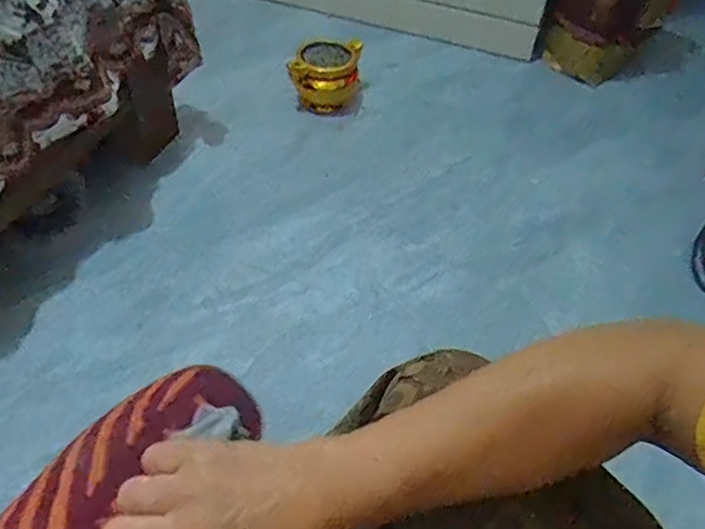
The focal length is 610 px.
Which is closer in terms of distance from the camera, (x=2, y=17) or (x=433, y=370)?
(x=433, y=370)

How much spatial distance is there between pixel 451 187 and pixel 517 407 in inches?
36.06

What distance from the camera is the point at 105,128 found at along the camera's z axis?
104.2 centimetres

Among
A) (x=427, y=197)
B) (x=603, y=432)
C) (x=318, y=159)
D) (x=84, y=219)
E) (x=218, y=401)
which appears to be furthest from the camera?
(x=318, y=159)

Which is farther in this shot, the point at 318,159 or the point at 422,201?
the point at 318,159

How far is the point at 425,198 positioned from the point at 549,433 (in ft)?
3.038

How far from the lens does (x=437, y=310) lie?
1034 millimetres

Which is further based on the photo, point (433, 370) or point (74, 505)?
point (433, 370)

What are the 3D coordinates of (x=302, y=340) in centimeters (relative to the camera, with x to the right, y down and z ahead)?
(-7.9, 11.9, 95.8)

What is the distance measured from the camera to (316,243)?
3.656 feet

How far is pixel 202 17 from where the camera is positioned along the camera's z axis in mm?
1657

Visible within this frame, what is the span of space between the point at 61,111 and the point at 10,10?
152 millimetres

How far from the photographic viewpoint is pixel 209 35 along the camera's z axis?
165.2 cm

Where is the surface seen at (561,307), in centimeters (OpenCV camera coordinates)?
(36.1, 7.4, 105.5)

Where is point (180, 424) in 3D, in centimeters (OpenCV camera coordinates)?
(-10.7, 9.9, 37.9)

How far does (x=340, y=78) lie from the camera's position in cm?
139.2

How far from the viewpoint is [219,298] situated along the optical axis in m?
1.023

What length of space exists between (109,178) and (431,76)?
86.1 centimetres

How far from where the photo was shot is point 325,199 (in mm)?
1242

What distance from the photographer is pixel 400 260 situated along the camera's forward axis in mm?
1062

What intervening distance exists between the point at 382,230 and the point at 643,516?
760mm

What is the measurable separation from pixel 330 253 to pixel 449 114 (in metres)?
0.610

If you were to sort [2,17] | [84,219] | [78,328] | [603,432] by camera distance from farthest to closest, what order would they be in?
[84,219] → [78,328] → [2,17] → [603,432]
